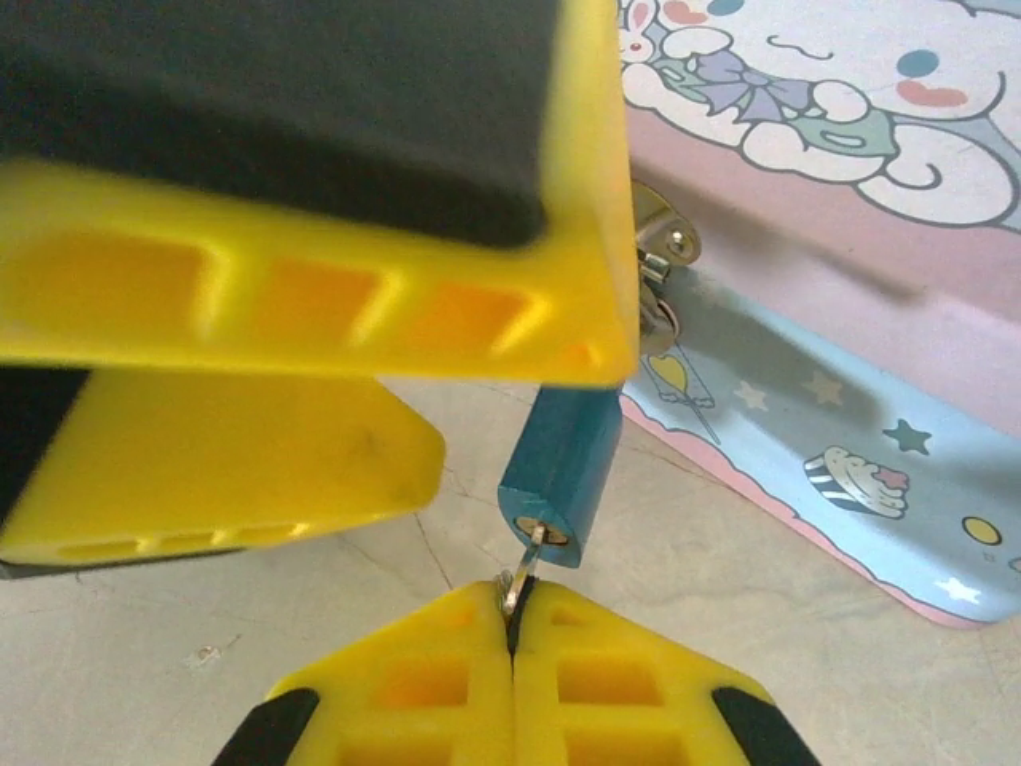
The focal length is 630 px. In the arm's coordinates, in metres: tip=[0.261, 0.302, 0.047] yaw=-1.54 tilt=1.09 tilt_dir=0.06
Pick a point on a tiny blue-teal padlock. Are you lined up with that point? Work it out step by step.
Tiny blue-teal padlock: pixel (554, 477)
Going straight down, the gripper lands at: (513, 621)
Gap right in the picture ≈ 0.006 m
Gap up in the picture ≈ 0.013 m
Picture right, in the arm's axes = (cos(yaw), sin(yaw)) = (cos(-1.54), sin(-1.54)) = (0.031, -1.000)
Picture up, in the arm's axes = (-sin(yaw), cos(yaw)) = (1.000, 0.031)
Move = gap right · picture right + gap up · picture up = 0.006 · (0.031, -1.000) + 0.013 · (1.000, 0.031) = (0.013, -0.006) m
Goal = tip + move = (0.261, 0.302) + (0.013, -0.006) = (0.274, 0.296) m
Distance to move = √(0.013² + (-0.006)²) = 0.014 m
Lined up (within 0.02 m)? 0.014 < 0.02, so yes
